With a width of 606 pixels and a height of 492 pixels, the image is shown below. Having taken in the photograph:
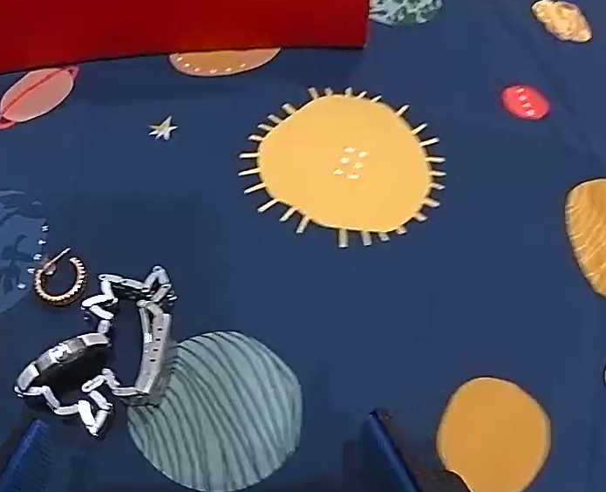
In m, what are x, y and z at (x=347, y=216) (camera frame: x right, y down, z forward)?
(0.015, -0.010, 0.178)

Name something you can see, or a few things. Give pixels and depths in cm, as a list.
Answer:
- silver watch [107, 356]: 14.8 cm

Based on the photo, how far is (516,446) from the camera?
0.139m

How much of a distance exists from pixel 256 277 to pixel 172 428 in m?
0.053

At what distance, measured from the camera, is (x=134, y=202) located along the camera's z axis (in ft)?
0.595

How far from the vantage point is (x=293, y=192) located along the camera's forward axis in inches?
7.22

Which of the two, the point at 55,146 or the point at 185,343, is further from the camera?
the point at 55,146

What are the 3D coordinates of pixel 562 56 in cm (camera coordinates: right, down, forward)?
(13.1, -9.4, 23.4)

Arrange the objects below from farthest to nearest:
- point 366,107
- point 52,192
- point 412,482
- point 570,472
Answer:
point 366,107, point 52,192, point 570,472, point 412,482

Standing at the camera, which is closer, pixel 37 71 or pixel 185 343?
pixel 185 343

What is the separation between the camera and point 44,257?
17.0 cm

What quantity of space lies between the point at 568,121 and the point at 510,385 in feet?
0.402

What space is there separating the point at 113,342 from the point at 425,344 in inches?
3.68

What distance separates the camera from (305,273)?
6.59 inches

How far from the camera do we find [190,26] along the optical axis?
8.37 inches

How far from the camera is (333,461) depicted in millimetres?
137

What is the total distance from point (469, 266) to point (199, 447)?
0.329 ft

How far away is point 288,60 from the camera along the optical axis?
221 mm
